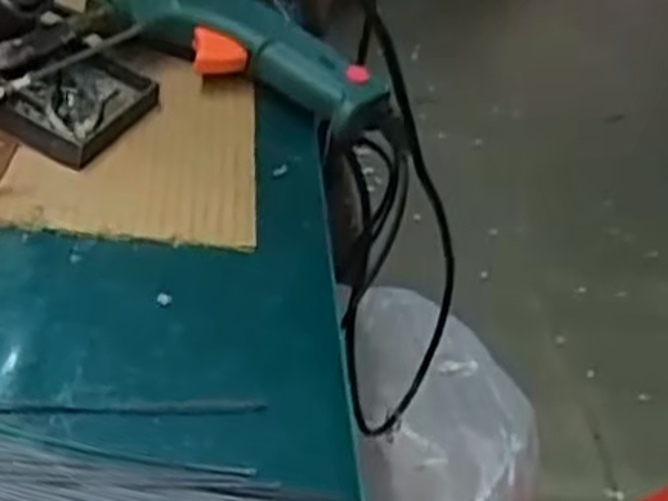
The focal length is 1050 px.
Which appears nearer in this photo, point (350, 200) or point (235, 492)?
point (235, 492)

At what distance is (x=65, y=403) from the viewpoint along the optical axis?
0.38 m

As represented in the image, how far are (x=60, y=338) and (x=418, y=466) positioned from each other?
42.0 cm

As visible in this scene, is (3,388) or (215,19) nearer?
(3,388)

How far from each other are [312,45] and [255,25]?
35mm

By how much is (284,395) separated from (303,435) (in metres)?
0.02

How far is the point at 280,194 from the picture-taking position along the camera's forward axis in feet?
1.62

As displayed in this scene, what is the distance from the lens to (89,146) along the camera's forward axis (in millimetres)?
480

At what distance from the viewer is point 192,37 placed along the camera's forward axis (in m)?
0.56

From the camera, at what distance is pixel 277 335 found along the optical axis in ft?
1.40

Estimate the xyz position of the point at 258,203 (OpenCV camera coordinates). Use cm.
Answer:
(-3.5, -2.2, 48.6)

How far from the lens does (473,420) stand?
759mm

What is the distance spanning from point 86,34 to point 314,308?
0.697 feet

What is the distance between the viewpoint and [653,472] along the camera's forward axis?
4.787 feet

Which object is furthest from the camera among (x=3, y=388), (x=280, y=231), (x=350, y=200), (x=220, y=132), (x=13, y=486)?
(x=350, y=200)

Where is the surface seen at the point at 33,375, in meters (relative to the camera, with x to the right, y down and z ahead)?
(-0.114, 0.048, 0.388)

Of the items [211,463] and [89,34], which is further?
[89,34]

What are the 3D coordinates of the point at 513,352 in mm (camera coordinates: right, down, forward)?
(246, 142, 1504)

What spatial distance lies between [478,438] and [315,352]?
362mm

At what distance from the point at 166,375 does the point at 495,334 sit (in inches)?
45.25

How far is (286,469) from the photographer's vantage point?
373 millimetres

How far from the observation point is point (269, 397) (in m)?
0.40

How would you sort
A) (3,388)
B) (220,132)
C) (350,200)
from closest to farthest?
(3,388)
(220,132)
(350,200)
